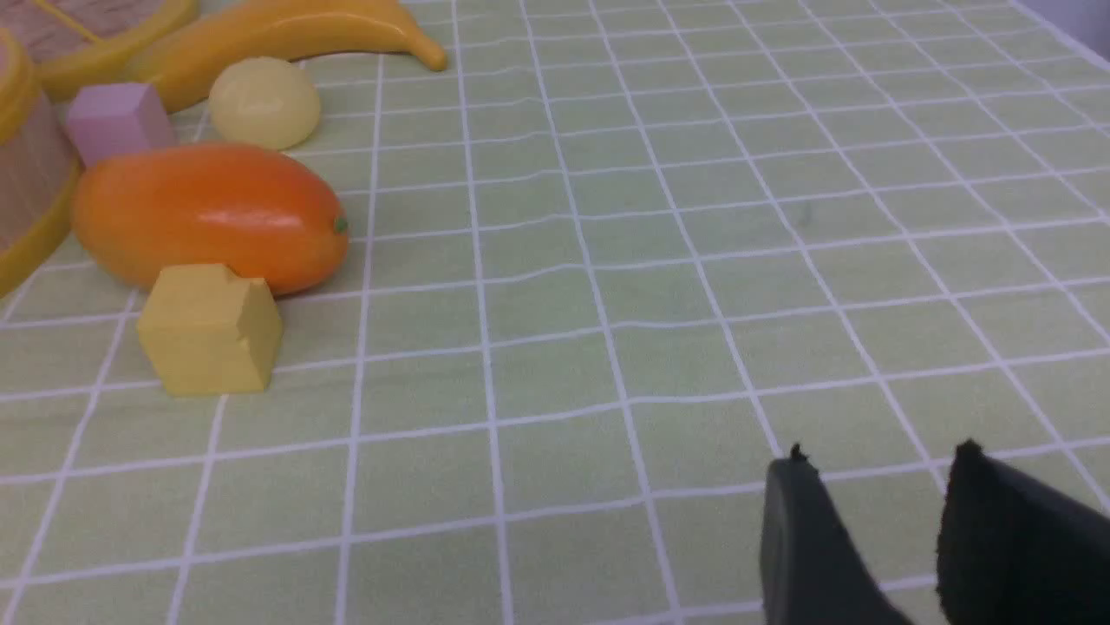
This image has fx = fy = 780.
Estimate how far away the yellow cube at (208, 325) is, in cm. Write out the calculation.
Physical size ≈ 4.8 cm
Edge pixels: (206, 265), (212, 393)
Size in pixels = √((212 − 206)² + (393 − 265)²) = 128 px
Distance = focal length × physical size ÷ size in pixels = 780 × 4.8 ÷ 128 = 29.2 cm
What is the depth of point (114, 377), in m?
0.31
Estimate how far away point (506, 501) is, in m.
0.26
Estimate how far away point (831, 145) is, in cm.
41.7
